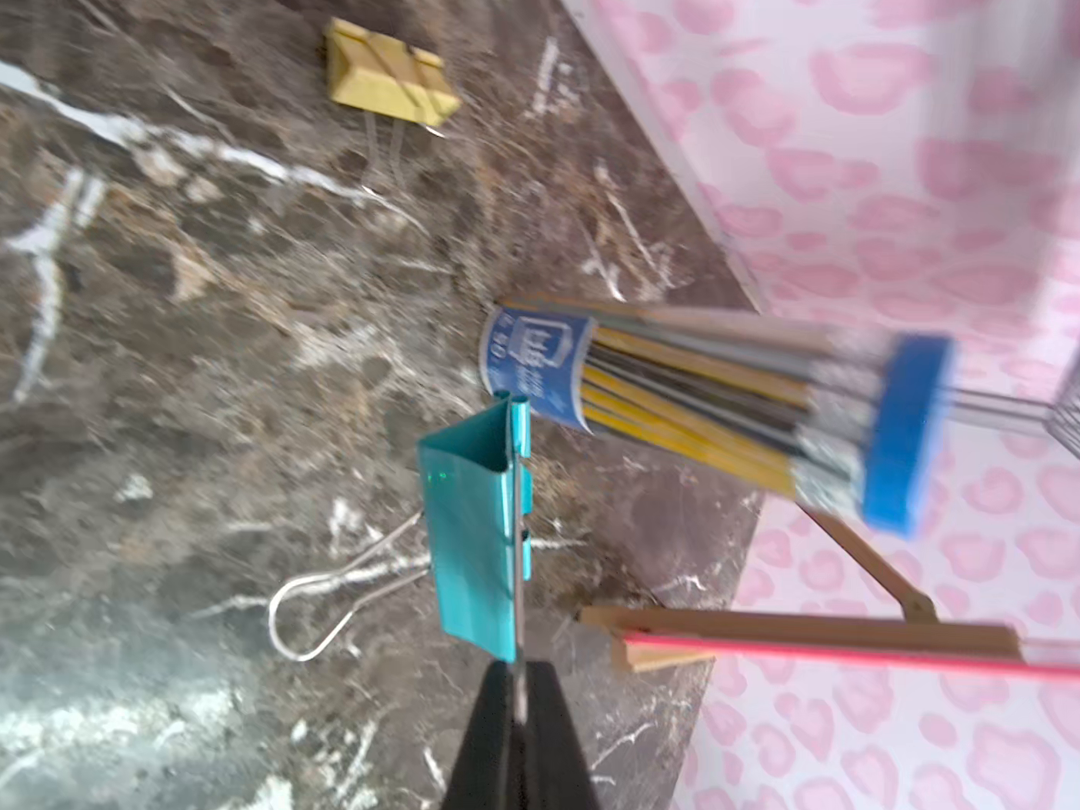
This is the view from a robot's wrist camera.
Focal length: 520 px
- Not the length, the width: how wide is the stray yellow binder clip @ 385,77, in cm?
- 3.0 centimeters wide.
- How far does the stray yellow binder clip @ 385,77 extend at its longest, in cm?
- About 5.5 centimeters, I think.
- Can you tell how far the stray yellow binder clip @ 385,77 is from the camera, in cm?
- Maybe 20.6 centimeters.
